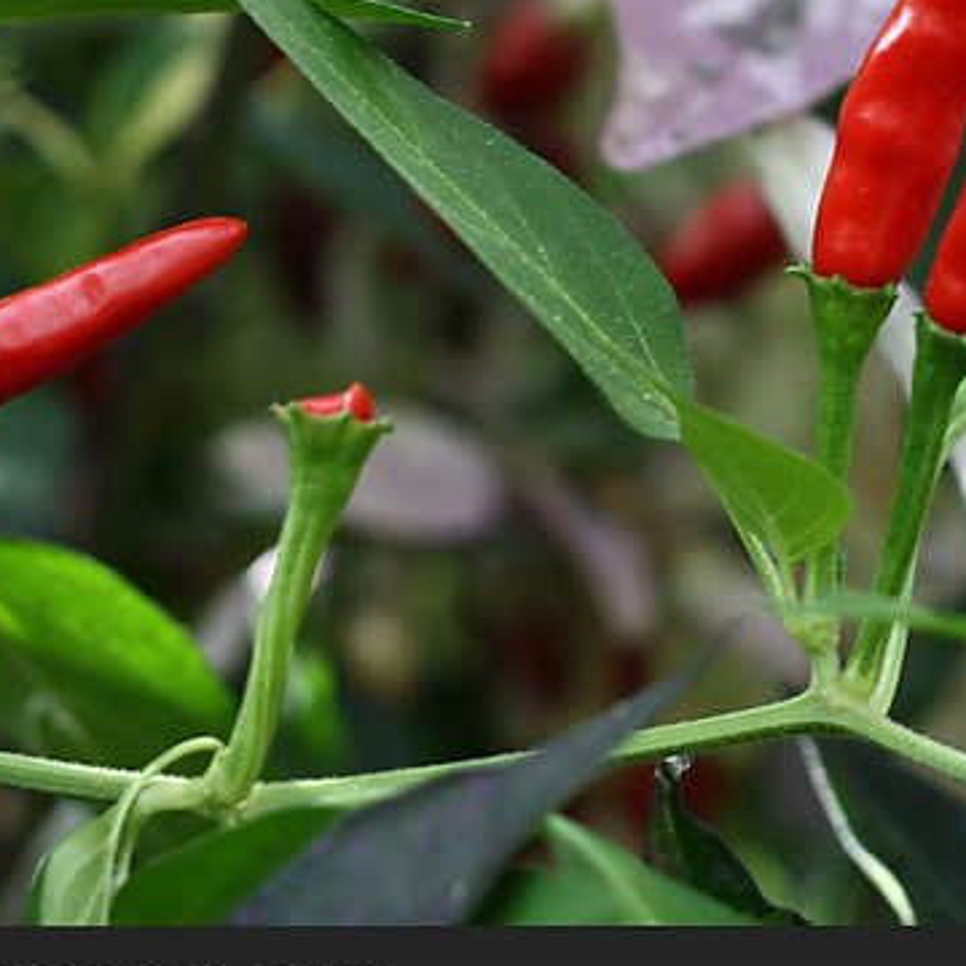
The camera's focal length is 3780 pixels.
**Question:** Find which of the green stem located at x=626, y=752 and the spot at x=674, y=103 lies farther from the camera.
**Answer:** The spot at x=674, y=103.

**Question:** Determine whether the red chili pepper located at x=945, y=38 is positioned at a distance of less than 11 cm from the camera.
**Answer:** No.

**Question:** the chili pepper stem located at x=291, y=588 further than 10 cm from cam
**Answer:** Yes.

